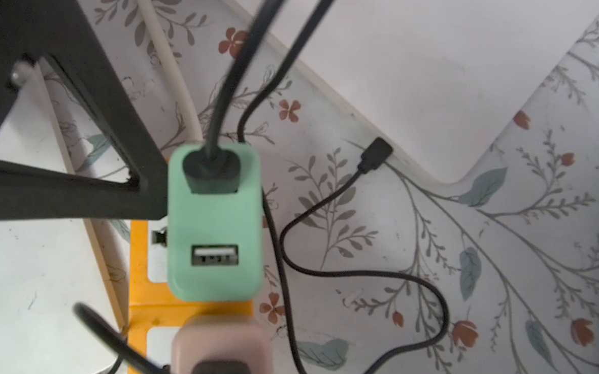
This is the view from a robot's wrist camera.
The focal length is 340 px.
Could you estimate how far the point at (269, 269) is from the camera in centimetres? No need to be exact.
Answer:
16 centimetres.
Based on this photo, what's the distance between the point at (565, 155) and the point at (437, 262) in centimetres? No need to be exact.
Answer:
8 centimetres.
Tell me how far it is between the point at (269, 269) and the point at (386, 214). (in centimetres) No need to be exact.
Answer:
6 centimetres.
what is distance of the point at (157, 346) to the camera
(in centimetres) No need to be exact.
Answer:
12 centimetres.
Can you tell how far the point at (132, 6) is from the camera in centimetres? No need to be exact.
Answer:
18 centimetres.
